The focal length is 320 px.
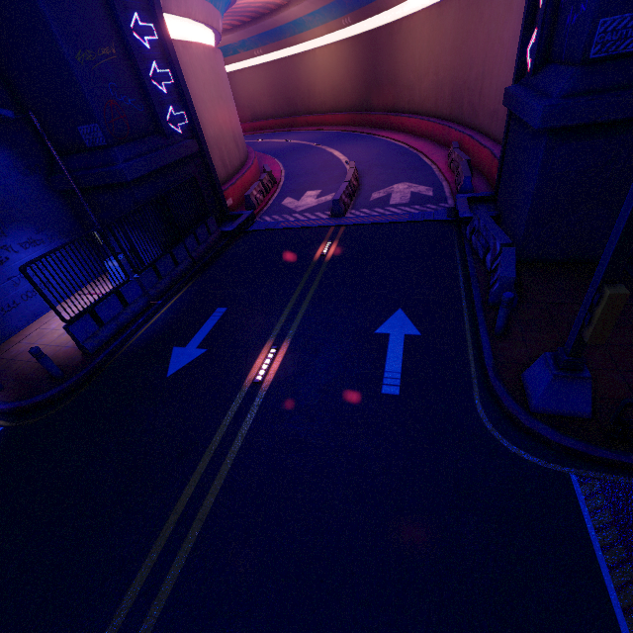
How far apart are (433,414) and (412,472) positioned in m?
1.22

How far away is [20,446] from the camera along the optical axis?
23.4 feet

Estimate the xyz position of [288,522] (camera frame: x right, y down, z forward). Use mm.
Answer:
(-444, 3250, 4988)

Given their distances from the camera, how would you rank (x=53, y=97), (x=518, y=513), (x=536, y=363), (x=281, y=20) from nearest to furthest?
1. (x=518, y=513)
2. (x=536, y=363)
3. (x=53, y=97)
4. (x=281, y=20)

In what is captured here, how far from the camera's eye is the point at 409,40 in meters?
24.4

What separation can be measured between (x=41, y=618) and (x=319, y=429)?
190 inches

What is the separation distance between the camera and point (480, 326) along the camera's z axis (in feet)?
24.3

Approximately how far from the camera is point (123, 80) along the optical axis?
11.1 metres

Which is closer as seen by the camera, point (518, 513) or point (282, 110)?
point (518, 513)

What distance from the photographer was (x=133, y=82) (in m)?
11.5

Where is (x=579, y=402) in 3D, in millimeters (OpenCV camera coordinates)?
(4317, 1406, 5203)

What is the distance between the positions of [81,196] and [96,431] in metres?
8.28

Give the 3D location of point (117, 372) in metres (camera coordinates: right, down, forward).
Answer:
(-5.43, 1.52, 8.62)

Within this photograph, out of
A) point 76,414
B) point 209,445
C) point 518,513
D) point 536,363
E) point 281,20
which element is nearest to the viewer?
point 518,513

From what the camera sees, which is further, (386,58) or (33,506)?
(386,58)

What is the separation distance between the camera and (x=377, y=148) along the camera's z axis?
82.2ft

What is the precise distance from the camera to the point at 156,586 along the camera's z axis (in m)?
4.62

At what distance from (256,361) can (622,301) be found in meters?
6.87

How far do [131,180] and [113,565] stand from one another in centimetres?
1074

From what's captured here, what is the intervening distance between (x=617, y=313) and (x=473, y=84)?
19.2 m

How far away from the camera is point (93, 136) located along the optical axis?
423 inches

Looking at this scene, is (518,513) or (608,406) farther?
(608,406)

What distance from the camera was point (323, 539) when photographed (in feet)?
15.5
